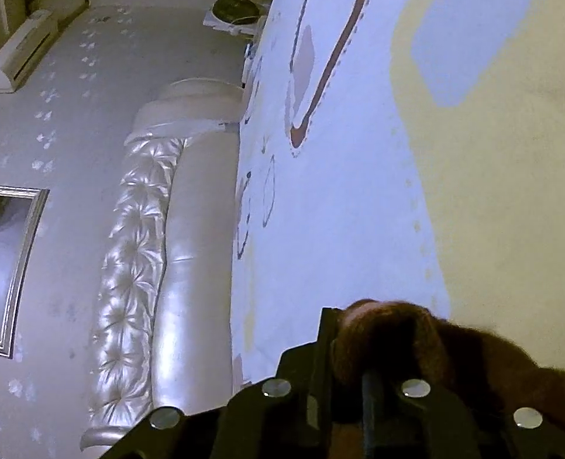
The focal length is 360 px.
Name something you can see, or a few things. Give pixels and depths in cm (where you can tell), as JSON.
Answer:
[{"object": "tufted headboard", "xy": [141, 261], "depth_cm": 127.3}, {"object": "brown garment", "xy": [392, 335]}]

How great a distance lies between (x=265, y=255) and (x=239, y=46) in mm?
2043

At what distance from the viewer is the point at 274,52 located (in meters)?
0.780

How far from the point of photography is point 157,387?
1027 mm

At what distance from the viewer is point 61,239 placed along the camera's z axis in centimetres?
152.0

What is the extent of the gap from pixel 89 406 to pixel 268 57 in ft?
4.151

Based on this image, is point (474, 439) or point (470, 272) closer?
point (474, 439)

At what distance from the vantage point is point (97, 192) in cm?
164.4

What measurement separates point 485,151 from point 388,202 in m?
0.068

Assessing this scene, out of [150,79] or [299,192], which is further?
[150,79]

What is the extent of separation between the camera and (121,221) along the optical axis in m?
1.382

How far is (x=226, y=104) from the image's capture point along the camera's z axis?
1580 mm

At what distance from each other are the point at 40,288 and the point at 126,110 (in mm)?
1080

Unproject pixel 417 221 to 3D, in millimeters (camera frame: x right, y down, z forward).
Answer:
(54, -3, 137)

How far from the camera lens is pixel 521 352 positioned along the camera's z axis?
0.076 m

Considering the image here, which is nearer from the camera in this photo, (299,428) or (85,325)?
(299,428)

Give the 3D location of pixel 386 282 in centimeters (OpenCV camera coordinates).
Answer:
(4.7, 2.4, 15.9)

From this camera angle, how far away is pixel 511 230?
3.39 inches
